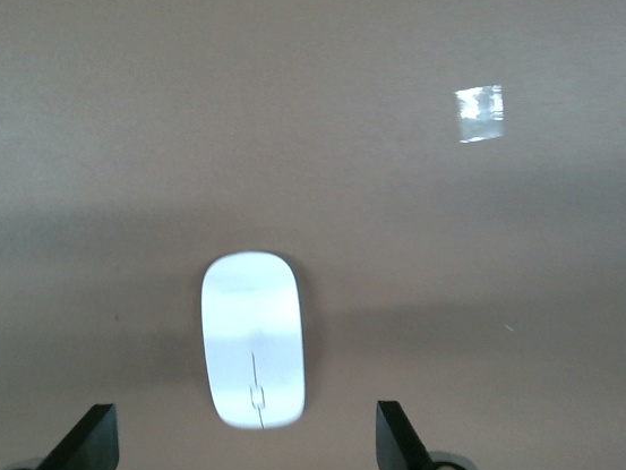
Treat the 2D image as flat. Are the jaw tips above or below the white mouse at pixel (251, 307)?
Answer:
below
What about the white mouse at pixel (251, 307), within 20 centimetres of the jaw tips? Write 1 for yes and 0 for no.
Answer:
1
